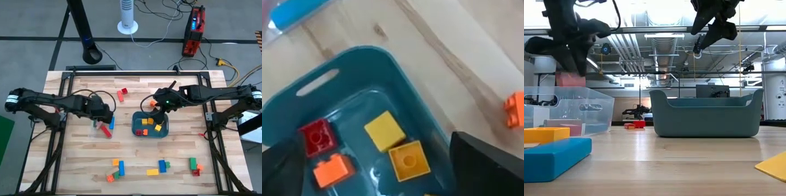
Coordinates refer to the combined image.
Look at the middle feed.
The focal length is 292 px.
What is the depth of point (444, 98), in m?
0.312
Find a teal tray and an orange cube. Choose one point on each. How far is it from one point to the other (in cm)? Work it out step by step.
Teal tray: pixel (283, 121), depth: about 29.2 cm
Orange cube: pixel (334, 172), depth: about 28.5 cm
Difference across the image: about 7.1 cm
Depth difference = 29.2 - 28.5 = 0.7 cm
Total distance = sqrt(difference across the image^2 + depth difference^2) = sqrt(7.1^2 + 0.7^2) = 7.1 cm
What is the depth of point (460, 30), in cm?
32.5
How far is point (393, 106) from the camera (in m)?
0.318
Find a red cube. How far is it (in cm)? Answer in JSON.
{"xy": [316, 137], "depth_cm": 31.2}
